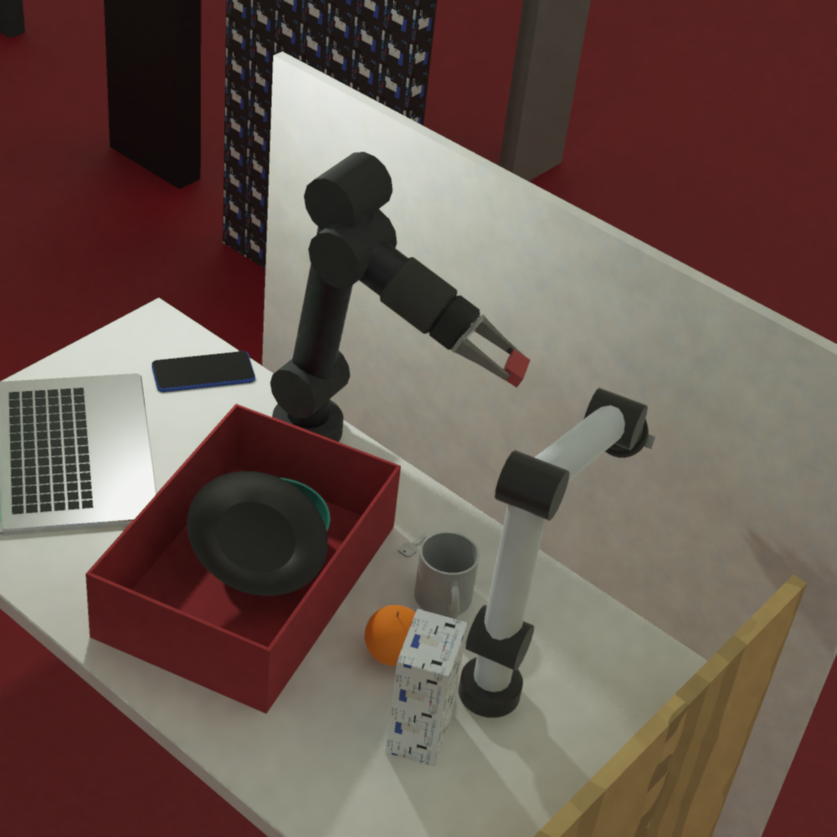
Prompt: From where the camera stands, is the box at <425, 687> or the phone at <202, 371> closer?
Response: The box

Prompt: From where the camera stands, is point <233, 99> or the mug at <442, 585> closer?
Response: The mug at <442, 585>

Prompt: From where the camera stands, is point <275, 121> or the block at <516, 367> closer?
Response: The block at <516, 367>

Prompt: From where the camera stands, is point <1, 450> or point <73, 327> closer?
Response: Point <1, 450>

Prompt: From where the camera stands, is point <332, 375> or point <272, 359> closer?
Response: Point <332, 375>

Prompt: For this image, determine the depth of point <557, 695>.
Response: 201cm

